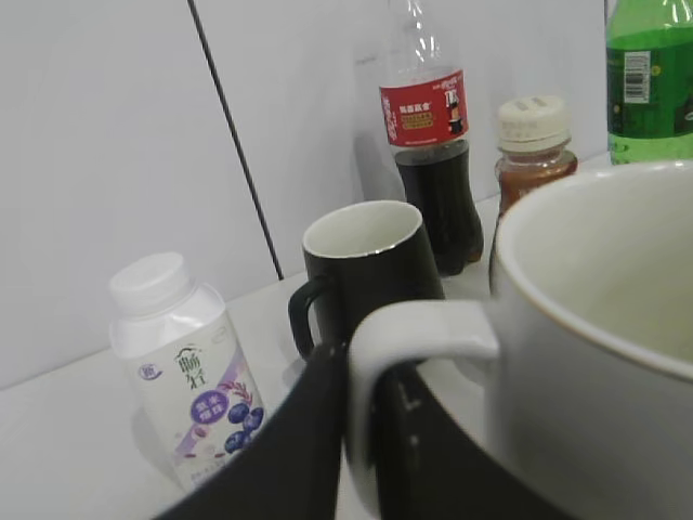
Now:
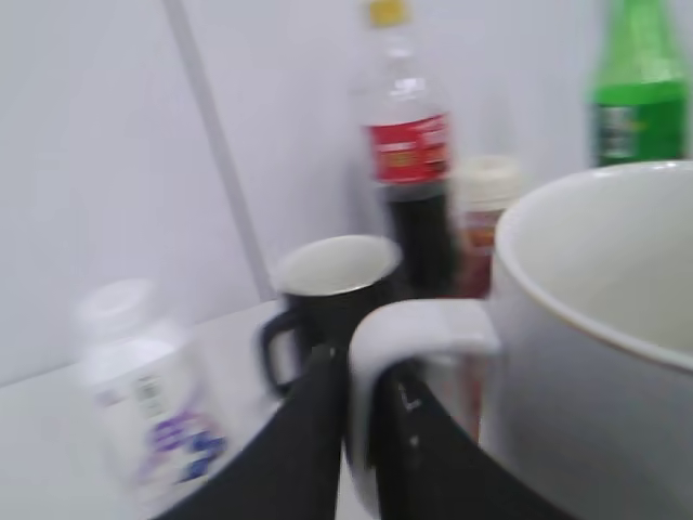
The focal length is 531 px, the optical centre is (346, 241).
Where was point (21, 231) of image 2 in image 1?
[27, 218]
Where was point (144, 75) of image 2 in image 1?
[145, 49]
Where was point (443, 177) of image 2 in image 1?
[459, 136]
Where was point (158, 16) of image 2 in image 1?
out of view
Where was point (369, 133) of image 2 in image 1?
[382, 96]
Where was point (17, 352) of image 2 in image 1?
[31, 344]
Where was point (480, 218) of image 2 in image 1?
[521, 159]
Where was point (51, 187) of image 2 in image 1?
[56, 171]
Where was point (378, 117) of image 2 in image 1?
[390, 78]
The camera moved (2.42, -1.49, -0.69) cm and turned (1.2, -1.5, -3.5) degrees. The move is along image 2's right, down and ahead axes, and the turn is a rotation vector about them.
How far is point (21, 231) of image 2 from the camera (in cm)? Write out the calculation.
In image 1: (27, 218)
Lens distortion: small
Corrected for the turn = (27, 218) rotated by (-1.2, 1.5, 3.5) degrees = (48, 211)
Disparity in x = 48 - 21 = 27 px
Pixels from centre = 48 - 346 = -298 px
Depth = (focal length * move right - pixels from centre * move ahead) / disparity = (531 * 2.42 - (-298) * (-0.69)) / 27 = (1285.02 - 205.62) / 27 = 1079.4 / 27 = 40.0 cm
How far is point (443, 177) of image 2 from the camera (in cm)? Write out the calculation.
In image 1: (459, 136)
Lens distortion: small
Corrected for the turn = (459, 136) rotated by (-1.2, 1.5, 3.5) degrees = (479, 154)
Disparity in x = 479 - 443 = 36 px
Pixels from centre = 479 - 346 = 133 px
Depth = (focal length * move right - pixels from centre * move ahead) / disparity = (531 * 2.42 - 133 * (-0.69)) / 36 = (1285.02 - (-91.77)) / 36 = 1376.79 / 36 = 38.2 cm
